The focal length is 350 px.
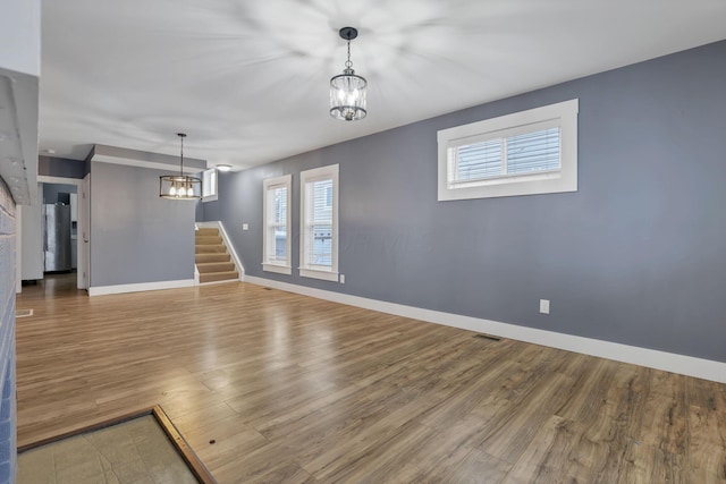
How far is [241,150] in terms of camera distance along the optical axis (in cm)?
585

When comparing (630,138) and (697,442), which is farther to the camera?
(630,138)

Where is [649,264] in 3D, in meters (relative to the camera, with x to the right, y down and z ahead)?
(2.34, 0.19, 2.85)

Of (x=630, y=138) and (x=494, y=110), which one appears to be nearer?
(x=630, y=138)

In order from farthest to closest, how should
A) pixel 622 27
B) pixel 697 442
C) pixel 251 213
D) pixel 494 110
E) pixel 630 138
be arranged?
1. pixel 251 213
2. pixel 494 110
3. pixel 630 138
4. pixel 622 27
5. pixel 697 442

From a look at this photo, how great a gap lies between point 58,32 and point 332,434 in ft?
10.8

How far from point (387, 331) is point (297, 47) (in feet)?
9.31

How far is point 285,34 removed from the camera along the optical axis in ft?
8.27

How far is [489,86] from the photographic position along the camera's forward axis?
3385mm

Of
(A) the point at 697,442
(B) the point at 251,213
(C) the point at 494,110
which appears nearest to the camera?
(A) the point at 697,442

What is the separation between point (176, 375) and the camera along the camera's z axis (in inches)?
102

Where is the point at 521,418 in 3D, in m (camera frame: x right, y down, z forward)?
(0.94, 1.05, 2.06)

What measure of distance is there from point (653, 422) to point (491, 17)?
2.72 metres

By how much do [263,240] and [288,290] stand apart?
1.25 metres

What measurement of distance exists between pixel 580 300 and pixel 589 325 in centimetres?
23

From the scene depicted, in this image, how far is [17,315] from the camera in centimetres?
427

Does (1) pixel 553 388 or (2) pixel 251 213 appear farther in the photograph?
(2) pixel 251 213

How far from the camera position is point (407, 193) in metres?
4.52

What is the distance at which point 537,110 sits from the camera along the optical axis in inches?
135

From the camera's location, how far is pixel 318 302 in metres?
5.37

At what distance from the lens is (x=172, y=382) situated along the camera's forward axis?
8.14ft

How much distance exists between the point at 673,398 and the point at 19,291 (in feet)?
28.1

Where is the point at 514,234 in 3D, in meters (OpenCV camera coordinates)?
(1.56, -0.08, 3.60)
